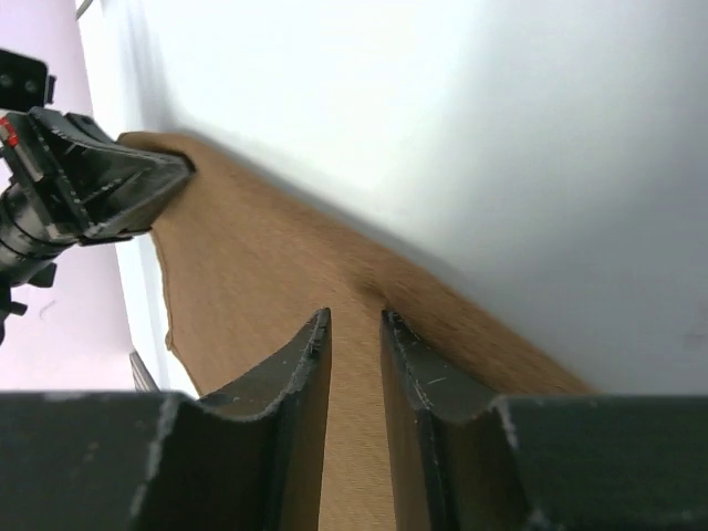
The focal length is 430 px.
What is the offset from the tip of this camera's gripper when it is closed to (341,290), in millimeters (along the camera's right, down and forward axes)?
(-6, -5, 32)

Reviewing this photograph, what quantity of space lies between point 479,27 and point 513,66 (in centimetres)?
1.7

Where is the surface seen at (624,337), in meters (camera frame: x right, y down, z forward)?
(0.065, 0.019, 0.104)

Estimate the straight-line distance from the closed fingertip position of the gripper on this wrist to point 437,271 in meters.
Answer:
0.032

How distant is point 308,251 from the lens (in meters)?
0.198

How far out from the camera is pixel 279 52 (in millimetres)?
214

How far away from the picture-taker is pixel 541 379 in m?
0.116

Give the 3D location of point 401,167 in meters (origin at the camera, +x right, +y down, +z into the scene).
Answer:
(0.016, -0.034, 0.158)

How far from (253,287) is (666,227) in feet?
0.689

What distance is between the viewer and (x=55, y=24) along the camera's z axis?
67.5 cm

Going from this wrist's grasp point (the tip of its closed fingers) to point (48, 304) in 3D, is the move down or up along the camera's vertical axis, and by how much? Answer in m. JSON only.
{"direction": "down", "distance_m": 0.059}

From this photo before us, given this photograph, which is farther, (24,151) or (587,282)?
(24,151)

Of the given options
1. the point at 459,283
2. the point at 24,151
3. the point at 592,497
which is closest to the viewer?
the point at 592,497

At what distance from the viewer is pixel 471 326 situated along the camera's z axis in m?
0.132

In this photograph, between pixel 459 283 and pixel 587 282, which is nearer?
pixel 587 282

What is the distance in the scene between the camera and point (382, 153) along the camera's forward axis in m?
0.165

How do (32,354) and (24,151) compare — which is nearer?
(24,151)

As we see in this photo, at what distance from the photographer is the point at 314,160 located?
0.203 metres

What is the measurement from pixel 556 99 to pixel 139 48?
1.418ft

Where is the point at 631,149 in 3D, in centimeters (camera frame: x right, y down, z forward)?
(6.2, -2.5, 9.8)

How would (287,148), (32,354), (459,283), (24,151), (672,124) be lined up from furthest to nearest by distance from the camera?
(32,354) > (24,151) > (287,148) > (459,283) > (672,124)

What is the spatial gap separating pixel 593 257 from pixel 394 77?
0.302ft

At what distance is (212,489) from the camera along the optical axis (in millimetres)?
40

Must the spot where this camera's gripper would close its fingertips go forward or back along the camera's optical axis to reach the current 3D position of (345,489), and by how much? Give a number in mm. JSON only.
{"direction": "forward", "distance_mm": 51}

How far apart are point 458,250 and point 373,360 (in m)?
0.060

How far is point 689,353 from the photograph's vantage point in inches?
3.68

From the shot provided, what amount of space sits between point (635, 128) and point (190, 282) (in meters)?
0.335
